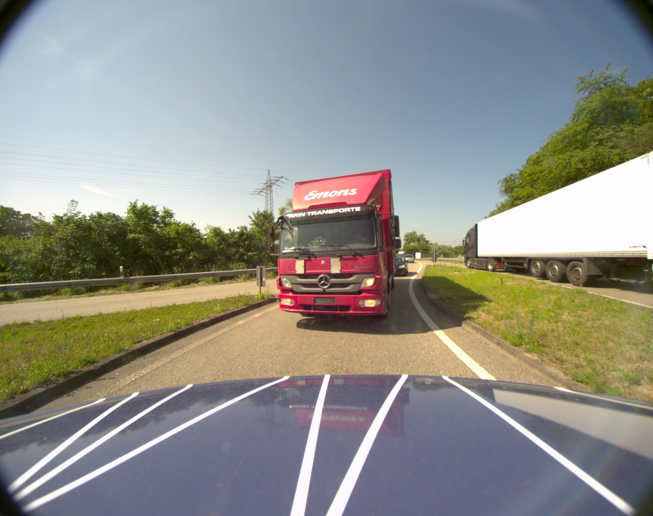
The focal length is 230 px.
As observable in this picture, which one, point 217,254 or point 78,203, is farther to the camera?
point 217,254

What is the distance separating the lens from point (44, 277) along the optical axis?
15.8 metres

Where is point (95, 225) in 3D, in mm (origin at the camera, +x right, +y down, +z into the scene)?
(-16344, -2461, 16116)

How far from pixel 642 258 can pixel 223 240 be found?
77.6ft

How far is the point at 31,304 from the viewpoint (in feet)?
31.4

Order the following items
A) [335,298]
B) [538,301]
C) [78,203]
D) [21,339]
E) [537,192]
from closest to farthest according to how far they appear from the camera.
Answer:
[335,298] < [21,339] < [538,301] < [78,203] < [537,192]

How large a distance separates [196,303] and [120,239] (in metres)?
12.8

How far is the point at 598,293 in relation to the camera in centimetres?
814

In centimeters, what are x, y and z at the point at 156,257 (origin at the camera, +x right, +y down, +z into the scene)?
(-1511, -31, 2017)

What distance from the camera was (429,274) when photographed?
15369 millimetres

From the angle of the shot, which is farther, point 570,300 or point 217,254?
point 217,254

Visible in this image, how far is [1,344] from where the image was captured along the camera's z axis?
448 cm

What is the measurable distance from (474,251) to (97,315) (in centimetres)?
2376

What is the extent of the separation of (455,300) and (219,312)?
714 centimetres

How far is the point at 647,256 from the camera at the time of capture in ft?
20.8

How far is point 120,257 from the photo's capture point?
16695 millimetres

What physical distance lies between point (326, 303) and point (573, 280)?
35.1 feet

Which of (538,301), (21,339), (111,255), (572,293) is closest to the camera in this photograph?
(21,339)

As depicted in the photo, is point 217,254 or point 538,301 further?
point 217,254

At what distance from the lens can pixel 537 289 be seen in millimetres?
8616

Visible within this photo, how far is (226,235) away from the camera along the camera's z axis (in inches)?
843

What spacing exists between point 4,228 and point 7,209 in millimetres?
5824

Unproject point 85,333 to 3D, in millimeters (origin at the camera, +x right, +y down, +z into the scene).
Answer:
(-5503, 1645, 5201)
